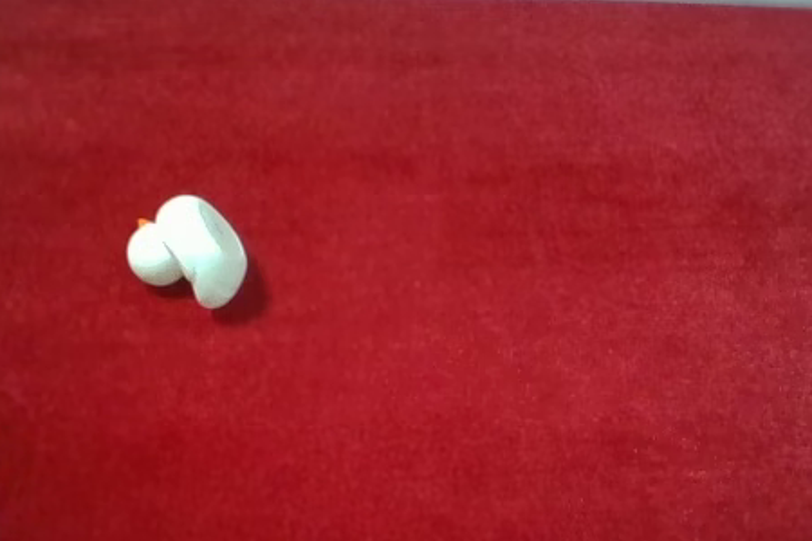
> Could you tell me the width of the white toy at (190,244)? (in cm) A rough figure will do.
Approximately 5 centimeters
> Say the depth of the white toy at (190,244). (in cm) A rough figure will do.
Approximately 47 centimeters
